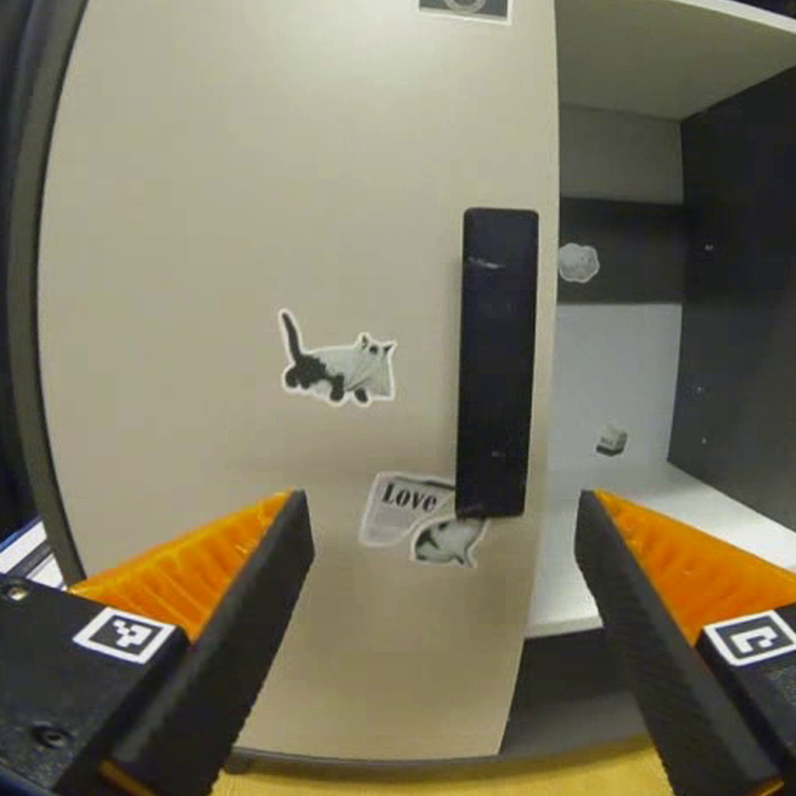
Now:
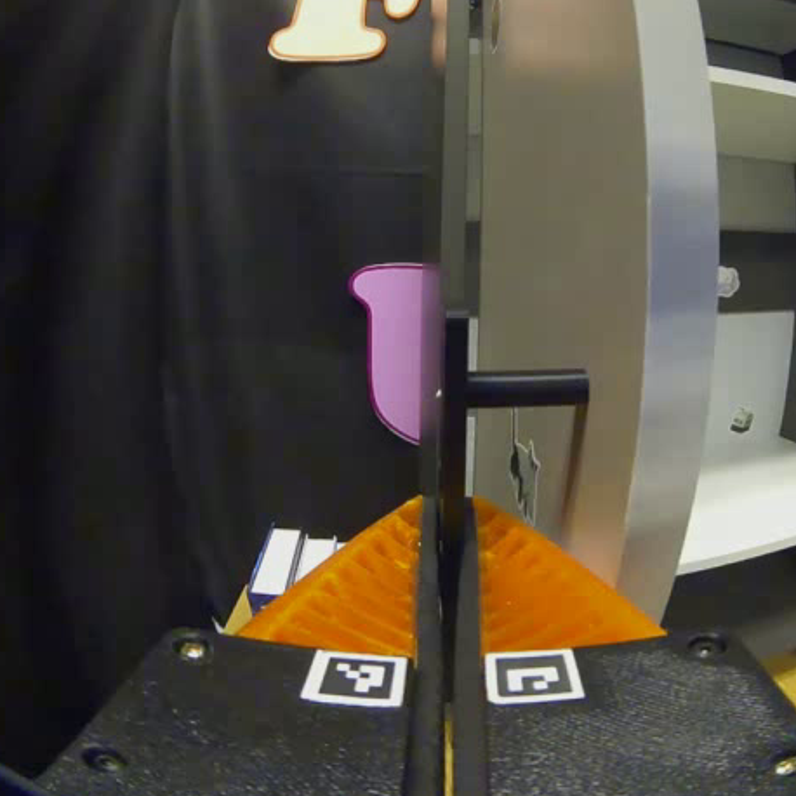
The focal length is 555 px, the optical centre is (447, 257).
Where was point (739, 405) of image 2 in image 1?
[607, 421]
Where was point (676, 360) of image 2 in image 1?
moved
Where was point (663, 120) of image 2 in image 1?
moved
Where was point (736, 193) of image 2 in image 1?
[602, 154]
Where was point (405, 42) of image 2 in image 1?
hidden
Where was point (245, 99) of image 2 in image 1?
hidden
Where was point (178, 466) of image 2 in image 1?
[13, 454]
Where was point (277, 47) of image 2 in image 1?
hidden
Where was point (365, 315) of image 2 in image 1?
hidden
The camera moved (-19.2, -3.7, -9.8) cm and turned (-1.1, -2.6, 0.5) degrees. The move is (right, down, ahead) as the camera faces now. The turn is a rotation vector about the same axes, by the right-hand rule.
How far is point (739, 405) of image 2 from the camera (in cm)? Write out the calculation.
Same point in image 1: (607, 421)
Lens distortion: too large to triangulate
Depth ≈ 64.7 cm
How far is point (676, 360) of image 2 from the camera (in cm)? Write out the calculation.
Same point in image 1: it moved, so can't triangulate
Depth ≈ 9.3 cm
